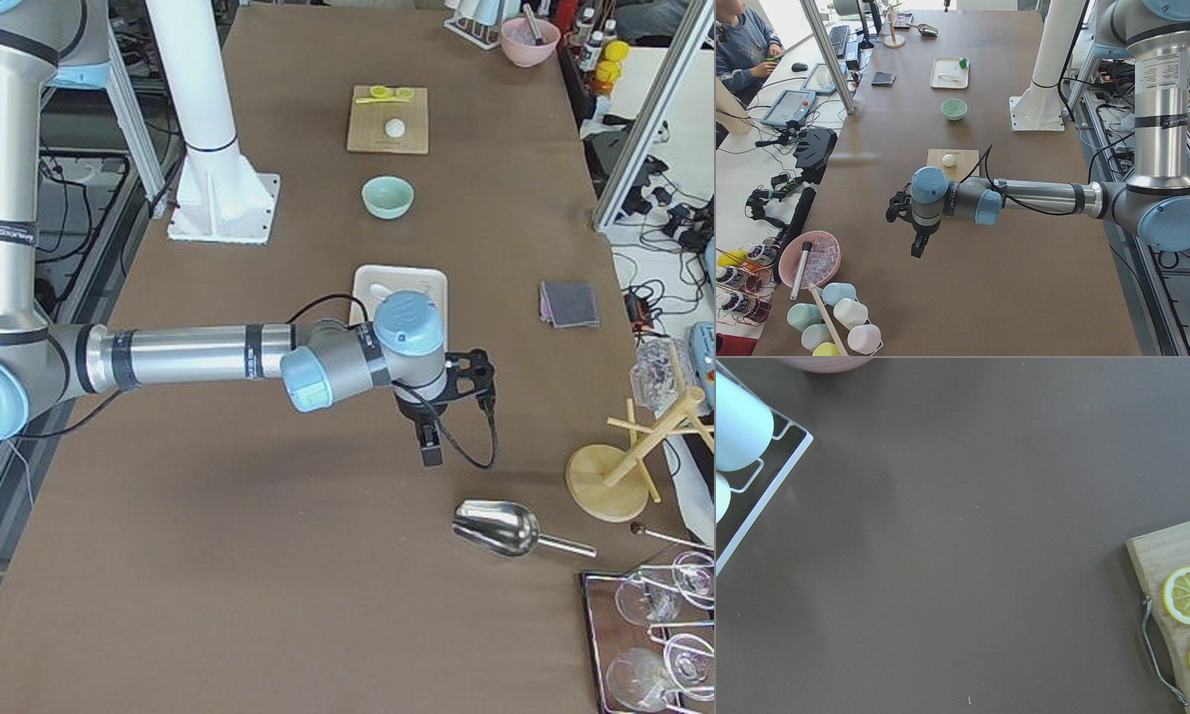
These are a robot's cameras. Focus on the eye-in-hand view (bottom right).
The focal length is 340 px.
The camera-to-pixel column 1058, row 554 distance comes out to 15 inches.
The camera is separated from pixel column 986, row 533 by 15 inches.
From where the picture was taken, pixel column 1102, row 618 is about 15 inches away.
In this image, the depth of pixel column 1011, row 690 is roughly 14 inches.
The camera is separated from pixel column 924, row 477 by 15 inches.
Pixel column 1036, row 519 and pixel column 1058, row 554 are 2 inches apart.
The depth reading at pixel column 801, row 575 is 15 inches.
